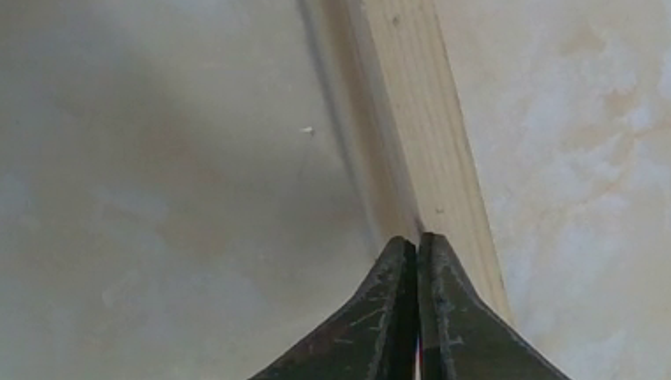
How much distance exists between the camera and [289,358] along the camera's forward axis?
9.1 centimetres

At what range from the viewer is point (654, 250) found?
191mm

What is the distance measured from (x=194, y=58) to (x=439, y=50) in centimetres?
4.9

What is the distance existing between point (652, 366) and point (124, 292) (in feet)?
0.449

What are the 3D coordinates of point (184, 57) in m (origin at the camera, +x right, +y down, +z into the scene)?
(-0.029, -0.026, 0.151)

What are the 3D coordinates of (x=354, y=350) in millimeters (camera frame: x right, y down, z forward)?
(3, 19, 91)

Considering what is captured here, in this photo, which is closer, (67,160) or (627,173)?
(67,160)

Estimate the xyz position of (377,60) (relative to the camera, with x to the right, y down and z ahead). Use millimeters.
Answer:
(9, -26, 155)

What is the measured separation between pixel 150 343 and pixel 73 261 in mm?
23

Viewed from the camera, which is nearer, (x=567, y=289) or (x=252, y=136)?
(x=252, y=136)

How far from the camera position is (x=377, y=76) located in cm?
15.7

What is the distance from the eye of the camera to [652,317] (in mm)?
196

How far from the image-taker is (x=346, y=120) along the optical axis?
0.162m

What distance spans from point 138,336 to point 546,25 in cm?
11.0

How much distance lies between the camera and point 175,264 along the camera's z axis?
161 millimetres

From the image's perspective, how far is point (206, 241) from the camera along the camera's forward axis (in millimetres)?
161

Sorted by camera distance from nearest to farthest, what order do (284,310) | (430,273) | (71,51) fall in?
1. (430,273)
2. (71,51)
3. (284,310)

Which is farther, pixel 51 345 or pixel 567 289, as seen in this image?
pixel 567 289

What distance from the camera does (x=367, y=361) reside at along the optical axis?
0.289 ft

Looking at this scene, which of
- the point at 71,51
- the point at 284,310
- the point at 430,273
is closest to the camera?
the point at 430,273

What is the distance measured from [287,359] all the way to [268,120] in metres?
0.076

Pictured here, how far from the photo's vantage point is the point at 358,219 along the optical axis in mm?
168

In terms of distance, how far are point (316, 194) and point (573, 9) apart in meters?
0.072
